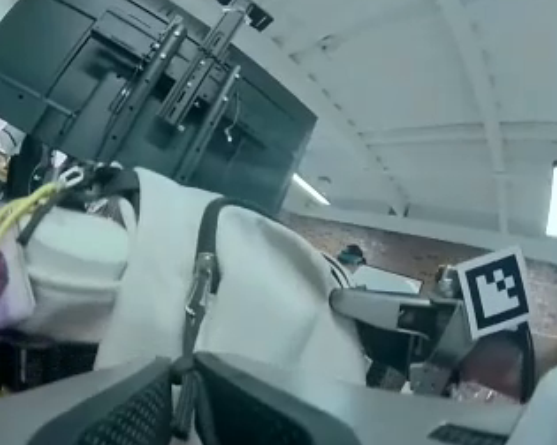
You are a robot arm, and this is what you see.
the metal slider seen at <197, 290> camera distance: 14 cm
point <160, 295> depth: 13 cm
3D distance between the metal slider seen at <197, 290> and point <16, 278>: 9 cm
point <228, 274>/point <402, 212> closer to camera: point <228, 274>
depth reading for point <168, 244>: 14 cm
closer: point <16, 278> or point <91, 316>: point <16, 278>
